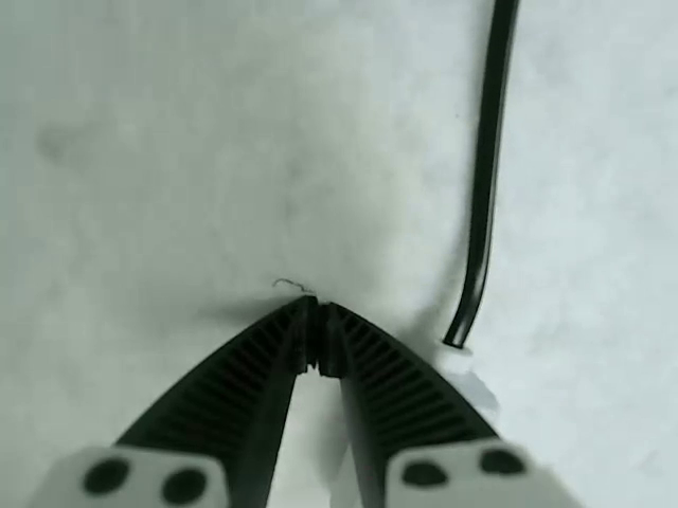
[request] please estimate depth for the point at (x=255, y=357)
[a] 275 mm
[b] 173 mm
[c] 69 mm
[d] 109 mm
[reply] d
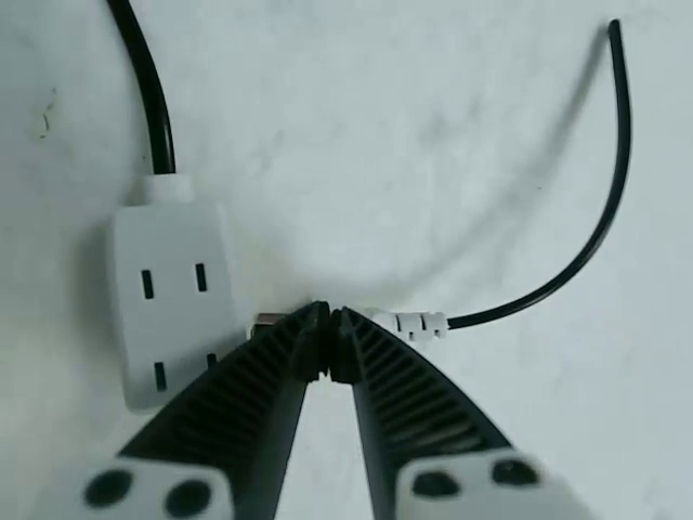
[request] please estimate depth for the point at (x=104, y=106)
[a] 72 mm
[b] 137 mm
[reply] b
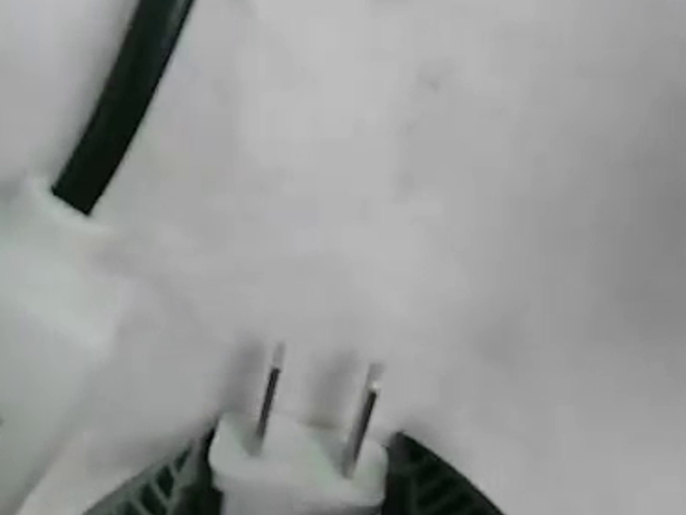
[request] please estimate depth for the point at (x=585, y=89)
[a] 415 mm
[b] 54 mm
[c] 210 mm
[d] 107 mm
[reply] d
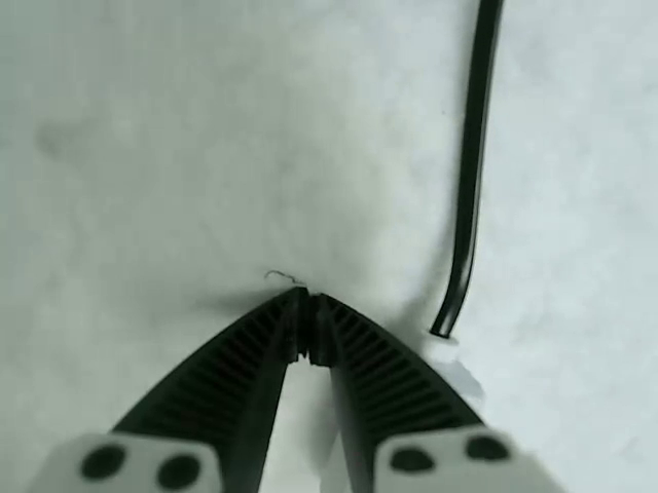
[request] please estimate depth for the point at (x=135, y=268)
[a] 211 mm
[b] 137 mm
[reply] b
